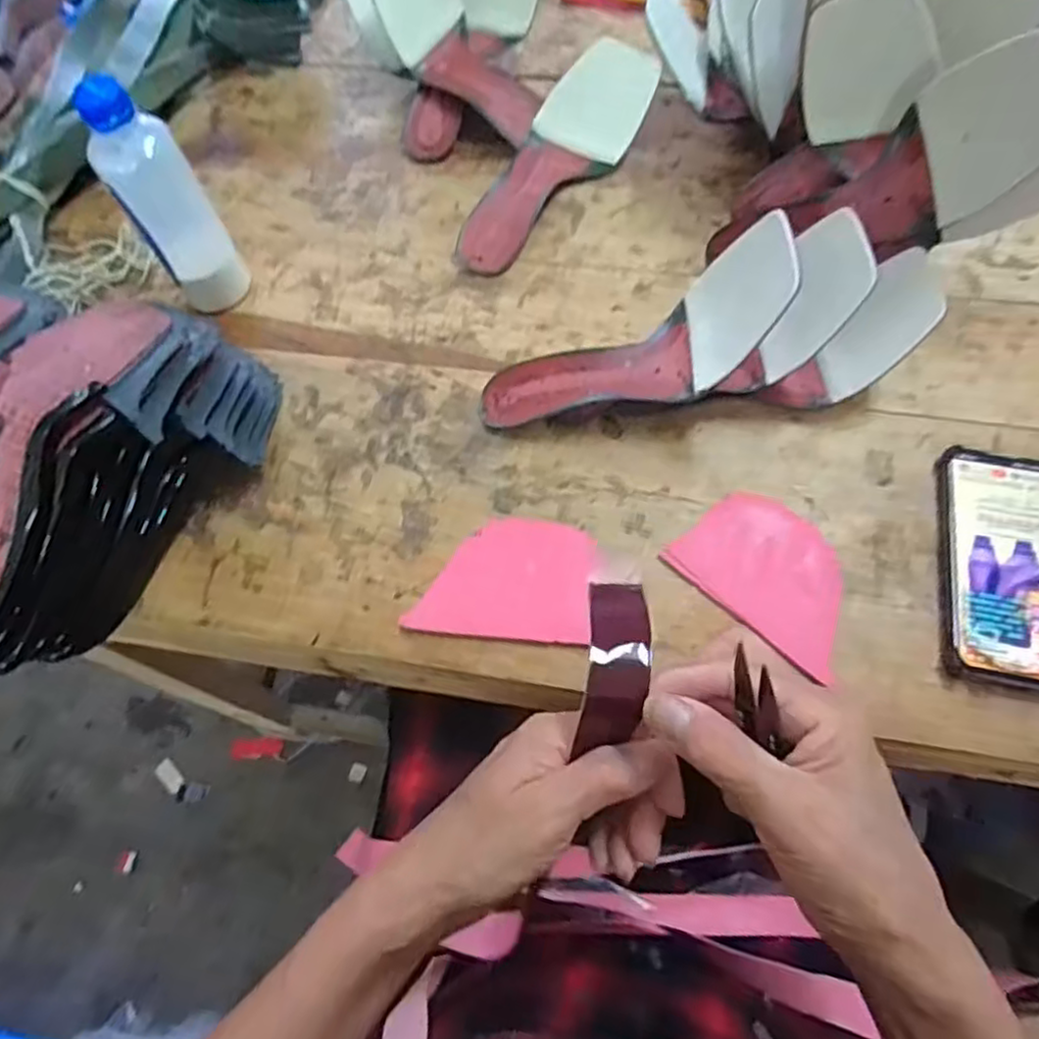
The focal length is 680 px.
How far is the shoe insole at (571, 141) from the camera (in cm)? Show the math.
Endpoints: (636, 48), (488, 275)
Actual span: about 24.1 cm
Span in the image = sqrt((636 - 488)^2 + (275 - 48)^2) = 271 px
Distance from the camera = focal length * actual span / span in the image = 680 * 24.1 / 271 = 60.5 cm
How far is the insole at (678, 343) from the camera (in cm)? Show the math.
Endpoints: (483, 423), (794, 242)
Actual span: about 25.6 cm
Span in the image = sqrt((794 - 483)^2 + (423 - 242)^2) = 360 px
Distance from the camera = focal length * actual span / span in the image = 680 * 25.6 / 360 = 48.4 cm
